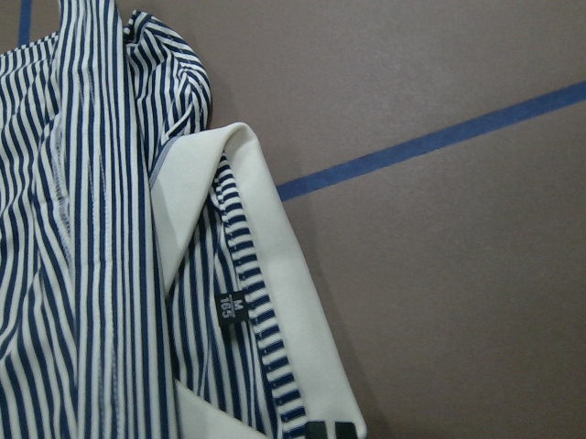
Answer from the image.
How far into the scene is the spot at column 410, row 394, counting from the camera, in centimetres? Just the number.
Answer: 16.8
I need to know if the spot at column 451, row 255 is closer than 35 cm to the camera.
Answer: Yes
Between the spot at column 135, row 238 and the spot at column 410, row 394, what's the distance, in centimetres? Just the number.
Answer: 13.8
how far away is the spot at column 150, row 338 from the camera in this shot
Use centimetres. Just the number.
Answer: 17.9
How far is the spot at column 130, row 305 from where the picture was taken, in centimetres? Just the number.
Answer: 18.4
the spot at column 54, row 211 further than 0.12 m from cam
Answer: Yes
